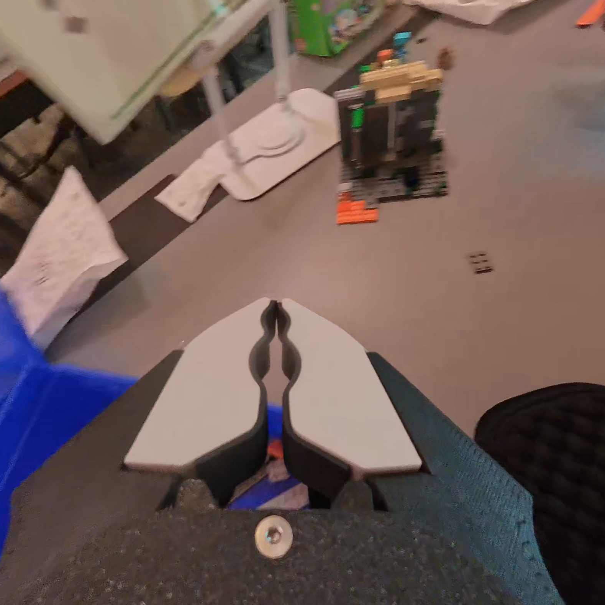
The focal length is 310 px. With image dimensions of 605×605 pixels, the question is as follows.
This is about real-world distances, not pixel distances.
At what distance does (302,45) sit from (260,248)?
1.484 ft

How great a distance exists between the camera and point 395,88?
1.199 ft

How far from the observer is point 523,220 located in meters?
0.356

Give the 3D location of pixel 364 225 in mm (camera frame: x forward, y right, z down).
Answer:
(393, 72, -91)

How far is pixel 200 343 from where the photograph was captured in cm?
9.4

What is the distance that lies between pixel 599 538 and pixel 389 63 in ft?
1.557

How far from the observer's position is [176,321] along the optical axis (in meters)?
0.374

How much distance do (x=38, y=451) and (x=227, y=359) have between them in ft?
0.969

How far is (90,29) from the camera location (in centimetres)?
26.5

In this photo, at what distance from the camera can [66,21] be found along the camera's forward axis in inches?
10.07

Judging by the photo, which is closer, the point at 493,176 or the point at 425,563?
the point at 425,563

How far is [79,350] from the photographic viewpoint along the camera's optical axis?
1.242ft

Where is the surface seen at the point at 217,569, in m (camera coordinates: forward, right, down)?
(0.041, -0.013, 0.039)

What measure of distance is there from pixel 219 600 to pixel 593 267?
15.79 inches

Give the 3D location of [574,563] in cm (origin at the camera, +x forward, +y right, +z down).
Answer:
(20.0, 17.1, 16.8)

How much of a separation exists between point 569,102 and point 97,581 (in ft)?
1.950

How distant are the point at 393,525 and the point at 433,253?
1.125 feet

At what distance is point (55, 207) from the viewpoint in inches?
16.72

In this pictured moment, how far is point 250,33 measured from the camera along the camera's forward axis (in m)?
2.320
